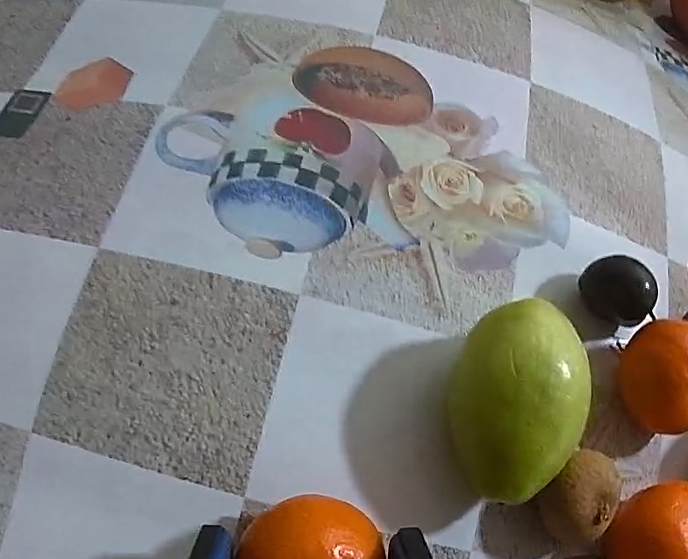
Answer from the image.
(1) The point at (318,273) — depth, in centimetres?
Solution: About 16.2 centimetres.
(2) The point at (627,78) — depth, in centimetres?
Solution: About 22.4 centimetres.
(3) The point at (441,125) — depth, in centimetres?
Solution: About 19.3 centimetres.
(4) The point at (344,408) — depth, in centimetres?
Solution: About 14.6 centimetres.
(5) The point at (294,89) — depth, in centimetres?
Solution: About 19.2 centimetres.
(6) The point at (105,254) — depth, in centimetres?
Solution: About 15.6 centimetres.
